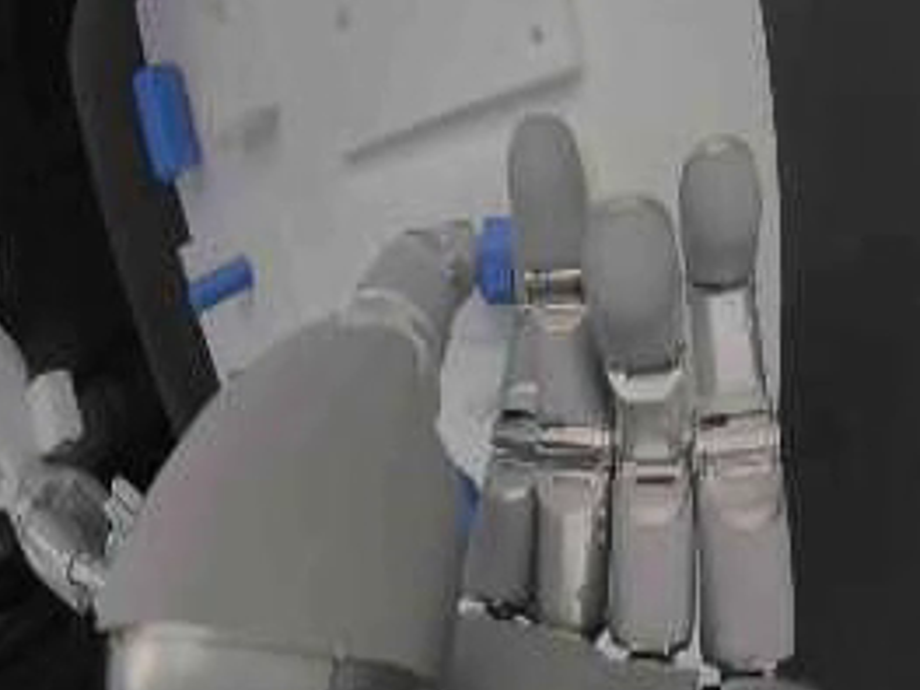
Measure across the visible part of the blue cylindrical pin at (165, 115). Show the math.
Real size: about 6.1 cm
Opposite edges: (156, 68), (177, 175)
Size in pixels = sqrt((177 - 156)^2 + (175 - 68)^2) = 109 px
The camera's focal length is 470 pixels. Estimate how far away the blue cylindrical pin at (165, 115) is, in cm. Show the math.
Depth = focal length * real size / size in pixels = 470 * 6.1 / 109 = 26.3 cm
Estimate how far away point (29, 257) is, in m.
0.683
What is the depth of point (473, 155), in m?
0.157
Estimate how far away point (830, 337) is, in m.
0.108
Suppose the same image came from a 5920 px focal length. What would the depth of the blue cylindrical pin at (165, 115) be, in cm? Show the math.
Depth = focal length * real size / size in pixels = 5920 * 6.1 / 109 = 331.3 cm
